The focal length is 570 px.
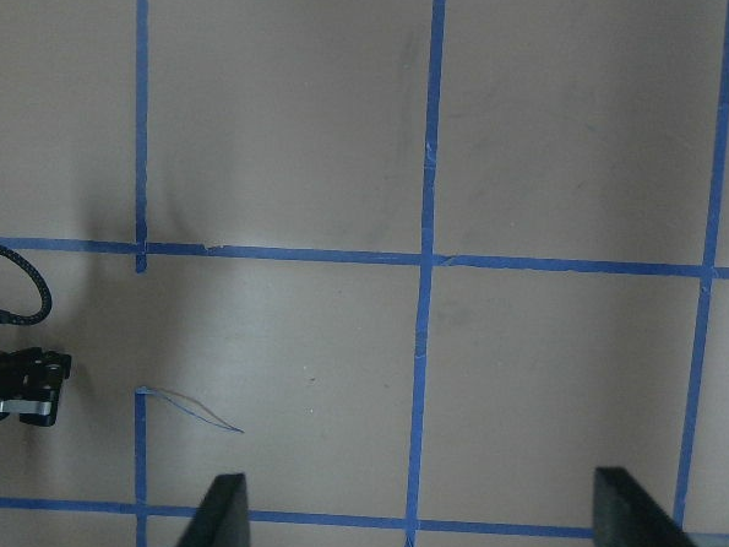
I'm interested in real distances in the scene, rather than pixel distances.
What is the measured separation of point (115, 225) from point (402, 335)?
263 mm

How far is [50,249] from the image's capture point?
1.624 feet

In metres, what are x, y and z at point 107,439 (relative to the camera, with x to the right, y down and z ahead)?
(-0.230, 0.149, 0.513)

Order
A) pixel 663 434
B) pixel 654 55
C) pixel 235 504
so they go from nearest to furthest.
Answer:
pixel 235 504 → pixel 654 55 → pixel 663 434

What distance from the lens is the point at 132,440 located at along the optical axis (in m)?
0.512

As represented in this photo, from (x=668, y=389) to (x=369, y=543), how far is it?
0.298m

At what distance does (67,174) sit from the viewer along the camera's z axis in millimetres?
487

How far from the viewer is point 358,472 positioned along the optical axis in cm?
50.7

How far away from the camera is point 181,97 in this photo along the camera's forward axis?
476mm

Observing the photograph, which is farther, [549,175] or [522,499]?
[522,499]

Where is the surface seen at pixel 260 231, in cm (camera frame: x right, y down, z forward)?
(-8.8, -3.6, 48.6)

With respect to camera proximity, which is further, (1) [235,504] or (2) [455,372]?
(2) [455,372]

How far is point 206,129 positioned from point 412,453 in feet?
1.082

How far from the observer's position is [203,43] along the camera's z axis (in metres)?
0.470

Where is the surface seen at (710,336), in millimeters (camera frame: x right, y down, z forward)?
(296, 54, 481)

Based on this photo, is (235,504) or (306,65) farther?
(306,65)

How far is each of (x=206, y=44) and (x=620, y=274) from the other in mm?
393

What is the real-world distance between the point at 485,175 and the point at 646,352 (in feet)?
0.675

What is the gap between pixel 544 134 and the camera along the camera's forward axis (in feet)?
1.534

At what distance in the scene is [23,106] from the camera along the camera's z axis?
1.582ft

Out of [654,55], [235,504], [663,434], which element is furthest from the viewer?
[663,434]

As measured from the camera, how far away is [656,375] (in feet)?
1.597

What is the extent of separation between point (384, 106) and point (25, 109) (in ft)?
0.988
